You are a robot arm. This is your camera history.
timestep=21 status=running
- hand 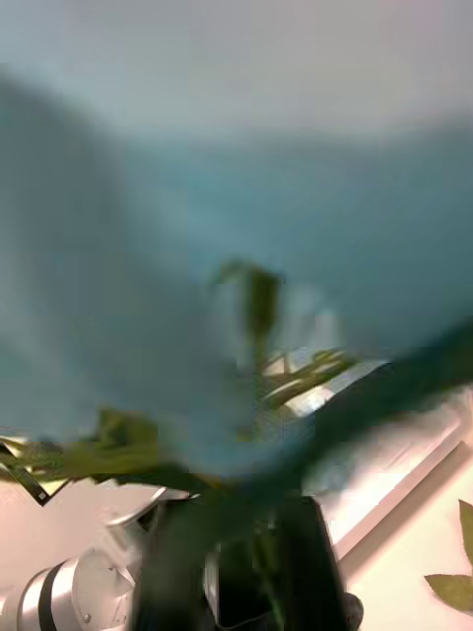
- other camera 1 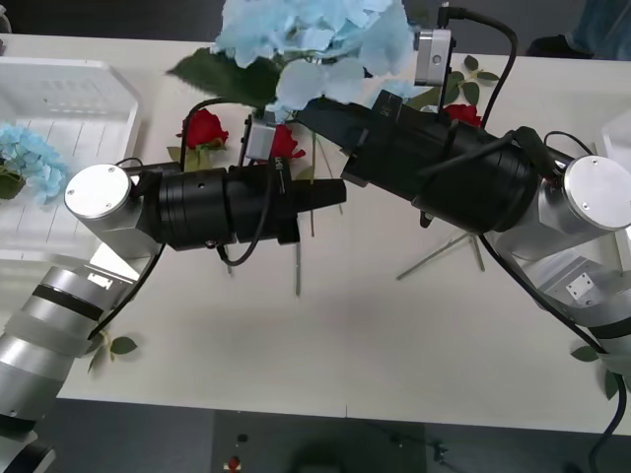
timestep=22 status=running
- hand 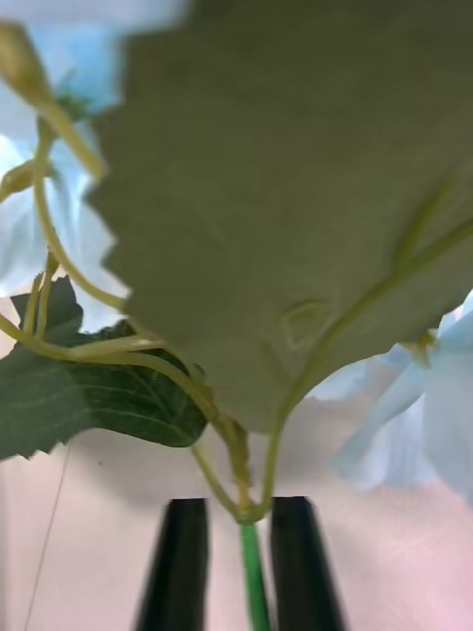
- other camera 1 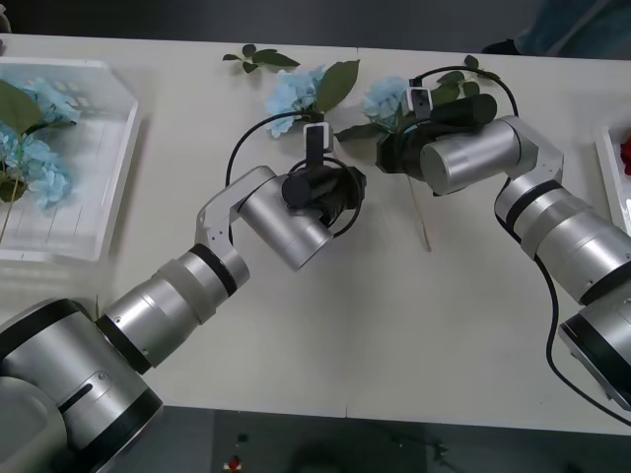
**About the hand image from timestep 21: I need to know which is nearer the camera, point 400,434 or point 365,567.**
point 365,567

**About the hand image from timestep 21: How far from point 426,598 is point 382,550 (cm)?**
8.2

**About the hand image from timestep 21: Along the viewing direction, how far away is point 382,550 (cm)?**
48.4

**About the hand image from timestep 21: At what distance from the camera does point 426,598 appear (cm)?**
40.3

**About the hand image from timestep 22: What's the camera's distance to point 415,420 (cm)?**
11.9

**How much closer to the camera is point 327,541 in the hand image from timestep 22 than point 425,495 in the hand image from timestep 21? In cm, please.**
38.9

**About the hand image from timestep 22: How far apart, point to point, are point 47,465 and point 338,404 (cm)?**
10.7

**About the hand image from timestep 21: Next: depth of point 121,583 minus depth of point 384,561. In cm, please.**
-12.5

